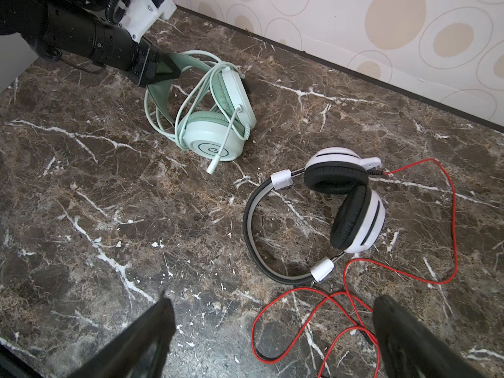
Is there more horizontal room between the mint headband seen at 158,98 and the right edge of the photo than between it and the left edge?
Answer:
yes
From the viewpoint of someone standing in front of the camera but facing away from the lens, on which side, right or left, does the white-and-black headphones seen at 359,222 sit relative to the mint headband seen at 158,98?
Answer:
right
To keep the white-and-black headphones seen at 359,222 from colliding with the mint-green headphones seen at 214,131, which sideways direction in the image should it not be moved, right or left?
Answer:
left
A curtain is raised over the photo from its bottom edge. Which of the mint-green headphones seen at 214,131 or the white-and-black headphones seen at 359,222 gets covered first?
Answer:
the white-and-black headphones
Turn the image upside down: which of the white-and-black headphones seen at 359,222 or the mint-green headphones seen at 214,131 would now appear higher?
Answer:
the white-and-black headphones
